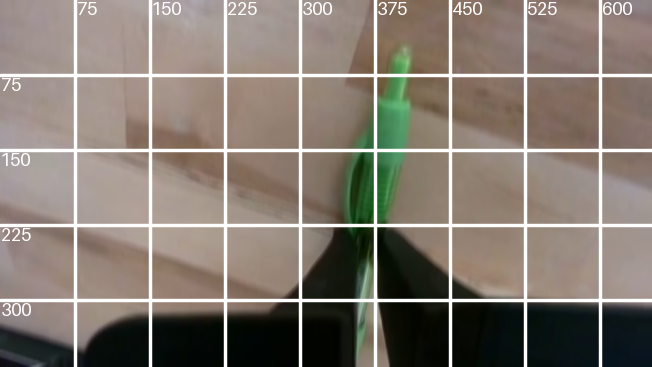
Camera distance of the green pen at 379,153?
The distance from the camera to the green pen at 379,153 is 3 in.
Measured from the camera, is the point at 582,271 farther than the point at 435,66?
yep
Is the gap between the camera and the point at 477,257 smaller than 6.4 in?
yep
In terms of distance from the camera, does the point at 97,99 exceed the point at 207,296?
nope
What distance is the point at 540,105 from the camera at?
The point at 540,105 has a depth from the camera of 3 in.
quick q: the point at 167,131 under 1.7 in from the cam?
nope
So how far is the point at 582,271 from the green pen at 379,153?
The direct distance between the point at 582,271 and the green pen at 379,153 works out to 3 in.
